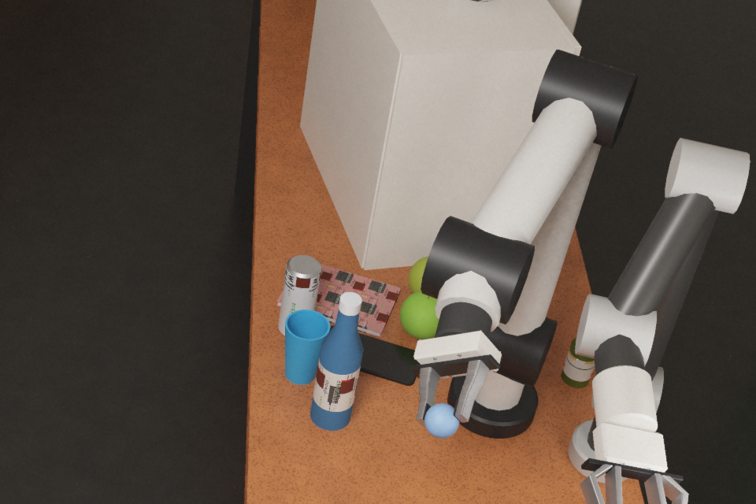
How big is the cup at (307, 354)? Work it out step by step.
Physical span ≈ 11.2 cm
Edge pixels: (307, 309), (307, 383)
Apparent span = 383 - 309 = 74 px
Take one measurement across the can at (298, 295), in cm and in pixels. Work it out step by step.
Physical span ≈ 5.0 cm
Edge pixels: (283, 294), (316, 298)
Apparent span = sqrt((316 - 283)^2 + (298 - 294)^2) = 33 px
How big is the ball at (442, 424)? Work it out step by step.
Physical span ≈ 3.8 cm
Edge pixels: (435, 405), (447, 437)
Apparent span = sqrt((447 - 435)^2 + (437 - 405)^2) = 34 px
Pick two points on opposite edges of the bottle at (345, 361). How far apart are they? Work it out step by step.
Physical span ≈ 5.9 cm
Edge pixels: (319, 357), (360, 364)
Apparent span = sqrt((360 - 319)^2 + (364 - 357)^2) = 42 px
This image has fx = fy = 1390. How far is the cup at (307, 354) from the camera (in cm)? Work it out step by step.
Distance from the camera = focal length * physical span / apparent span = 1390 * 11.2 / 74 = 210.4 cm
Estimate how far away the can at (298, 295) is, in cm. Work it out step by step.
Distance from the camera = focal length * physical span / apparent span = 1390 * 5.0 / 33 = 210.6 cm
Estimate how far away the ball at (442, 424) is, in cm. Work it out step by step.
Distance from the camera = focal length * physical span / apparent span = 1390 * 3.8 / 34 = 155.4 cm
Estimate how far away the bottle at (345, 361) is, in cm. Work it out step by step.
Distance from the camera = focal length * physical span / apparent span = 1390 * 5.9 / 42 = 195.3 cm
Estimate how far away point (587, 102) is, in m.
1.784
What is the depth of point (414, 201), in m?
2.241
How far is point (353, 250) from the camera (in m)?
2.343
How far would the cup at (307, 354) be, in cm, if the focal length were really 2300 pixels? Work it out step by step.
Distance from the camera = focal length * physical span / apparent span = 2300 * 11.2 / 74 = 348.1 cm
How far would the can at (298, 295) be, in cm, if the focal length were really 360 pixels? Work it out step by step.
Distance from the camera = focal length * physical span / apparent span = 360 * 5.0 / 33 = 54.5 cm
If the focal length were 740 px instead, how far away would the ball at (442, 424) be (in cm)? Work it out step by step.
Distance from the camera = focal length * physical span / apparent span = 740 * 3.8 / 34 = 82.7 cm
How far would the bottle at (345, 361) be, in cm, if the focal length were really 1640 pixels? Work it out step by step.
Distance from the camera = focal length * physical span / apparent span = 1640 * 5.9 / 42 = 230.4 cm
